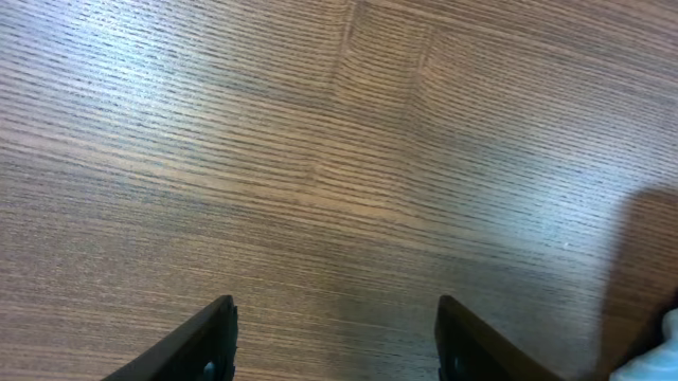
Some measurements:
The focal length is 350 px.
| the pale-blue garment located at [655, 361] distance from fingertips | 8.4 inches. |
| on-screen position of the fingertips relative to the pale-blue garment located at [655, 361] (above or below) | Above. |
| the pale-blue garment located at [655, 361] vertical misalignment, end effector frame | Down 3.9 inches. |
